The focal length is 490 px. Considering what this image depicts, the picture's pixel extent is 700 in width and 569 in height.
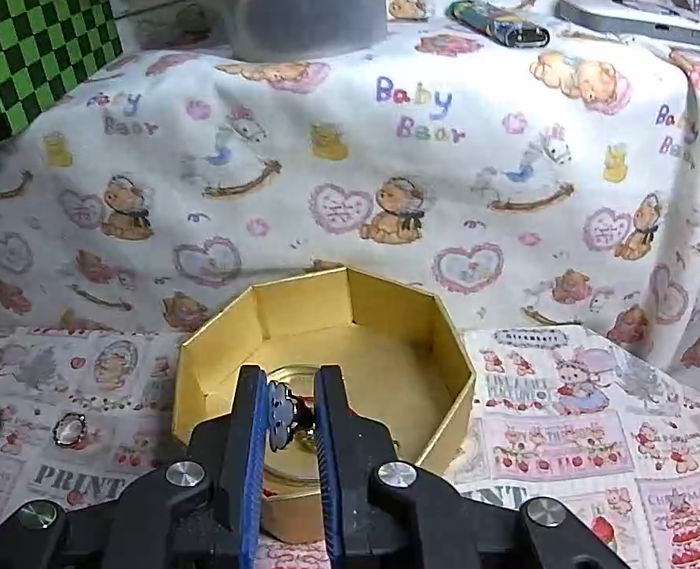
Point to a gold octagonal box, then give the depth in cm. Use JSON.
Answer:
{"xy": [448, 417], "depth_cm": 16.6}

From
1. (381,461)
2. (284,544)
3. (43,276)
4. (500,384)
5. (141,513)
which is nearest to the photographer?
(141,513)

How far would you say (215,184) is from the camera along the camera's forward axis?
0.212m

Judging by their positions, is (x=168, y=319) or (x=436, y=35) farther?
(x=168, y=319)

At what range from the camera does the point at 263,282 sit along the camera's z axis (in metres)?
0.245

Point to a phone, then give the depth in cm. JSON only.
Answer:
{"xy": [645, 21], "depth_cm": 18.4}

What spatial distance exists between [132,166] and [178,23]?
119 mm

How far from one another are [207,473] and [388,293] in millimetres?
168

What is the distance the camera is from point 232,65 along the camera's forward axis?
18.7cm

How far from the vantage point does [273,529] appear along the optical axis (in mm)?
166

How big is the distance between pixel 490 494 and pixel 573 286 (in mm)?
121

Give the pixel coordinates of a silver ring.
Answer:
[68,428]

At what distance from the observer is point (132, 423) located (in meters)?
0.218

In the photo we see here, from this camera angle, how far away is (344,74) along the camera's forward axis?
0.177 metres

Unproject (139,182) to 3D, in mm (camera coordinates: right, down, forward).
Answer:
(-98, -48, 209)

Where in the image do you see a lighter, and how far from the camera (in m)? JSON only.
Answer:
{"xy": [500, 26], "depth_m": 0.186}

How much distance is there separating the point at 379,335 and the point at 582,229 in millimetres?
116

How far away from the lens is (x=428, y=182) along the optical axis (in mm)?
205

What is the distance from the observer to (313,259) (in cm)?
23.6

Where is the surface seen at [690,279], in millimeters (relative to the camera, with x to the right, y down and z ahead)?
(175, 1, 204)

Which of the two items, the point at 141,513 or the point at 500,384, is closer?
the point at 141,513
